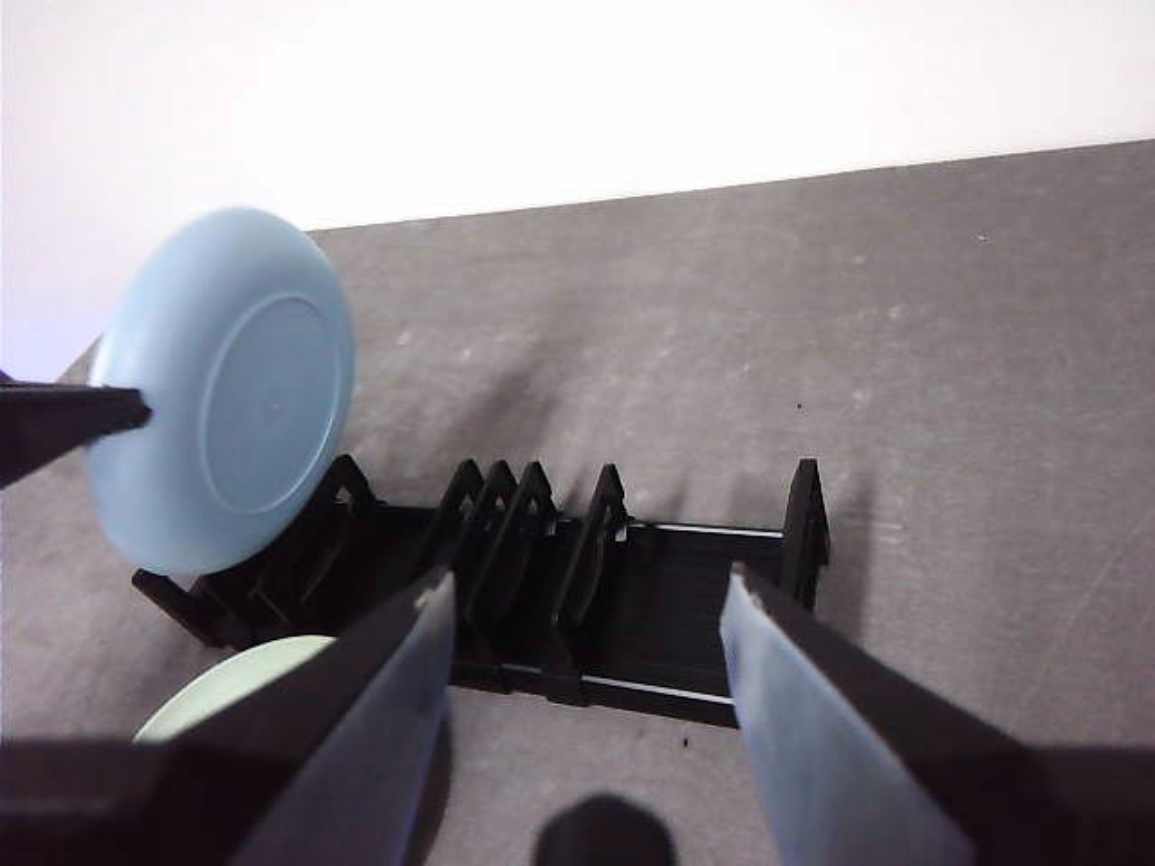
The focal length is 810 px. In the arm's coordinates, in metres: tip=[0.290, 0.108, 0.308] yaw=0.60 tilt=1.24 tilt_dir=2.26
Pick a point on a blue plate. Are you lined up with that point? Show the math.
Blue plate: pixel (228, 410)
Where the gripper would land if it went straight down: below the image
Gap right in the image ≈ -0.208 m
Gap up in the image ≈ 0.225 m
Image right, in the arm's axes = (cos(yaw), sin(yaw)) = (cos(0.60), sin(0.60)) = (0.825, 0.565)
Image up, in the arm's axes = (-sin(yaw), cos(yaw)) = (-0.565, 0.825)
Move = gap right · image right + gap up · image up = -0.208 · (0.825, 0.565) + 0.225 · (-0.565, 0.825) = (-0.299, 0.068) m
Goal = tip + move = (0.290, 0.108) + (-0.299, 0.068) = (-0.009, 0.176) m
Length of the move = √((-0.299)² + 0.068²) = 0.307 m
Lined up (within 0.02 m)? 0.307 ≥ 0.02, so no
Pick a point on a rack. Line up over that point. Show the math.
Rack: pixel (598, 605)
Where the gripper would land if it went straight down: below the image
Gap right in the image ≈ -0.062 m
Gap up in the image ≈ 0.205 m
Image right, in the arm's axes = (cos(yaw), sin(yaw)) = (cos(0.60), sin(0.60)) = (0.825, 0.565)
Image up, in the arm's axes = (-sin(yaw), cos(yaw)) = (-0.565, 0.825)
Move = gap right · image right + gap up · image up = -0.062 · (0.825, 0.565) + 0.205 · (-0.565, 0.825) = (-0.167, 0.134) m
Goal = tip + move = (0.290, 0.108) + (-0.167, 0.134) = (0.123, 0.242) m
Length of the move = √((-0.167)² + 0.134²) = 0.214 m
Lined up before moving (within 0.02 m)? 0.214 ≥ 0.02, so no
